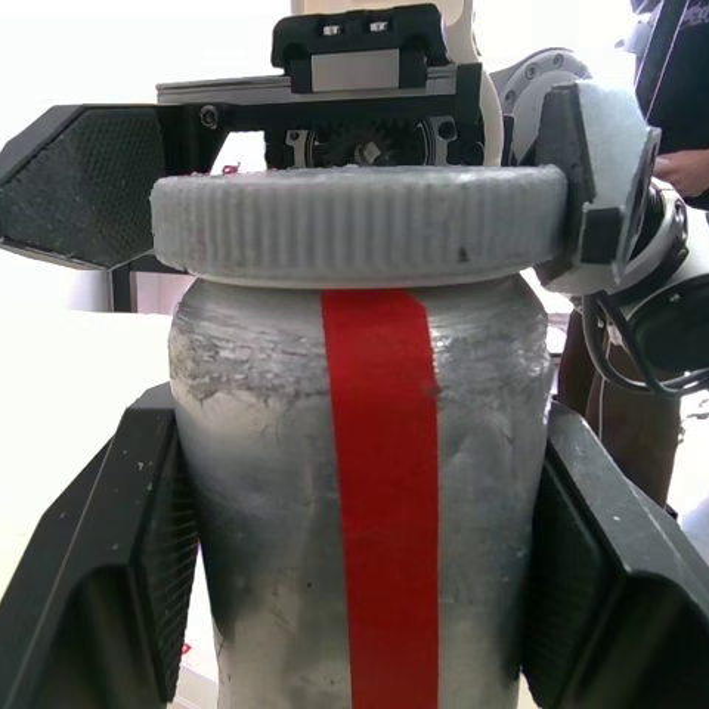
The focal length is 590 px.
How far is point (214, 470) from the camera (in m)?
0.067
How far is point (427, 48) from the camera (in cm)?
11.9
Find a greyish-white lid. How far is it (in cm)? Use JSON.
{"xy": [346, 228], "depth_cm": 5.6}
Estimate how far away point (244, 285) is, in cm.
6.2
